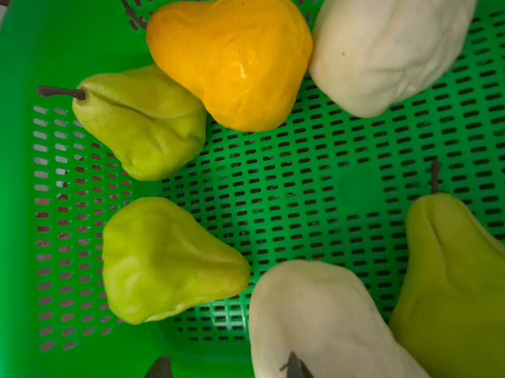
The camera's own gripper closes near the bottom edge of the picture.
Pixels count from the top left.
Q1. What is the distance that the fingertips are from the cream pear at (340, 330)?
A1. Approximately 0.049 m.

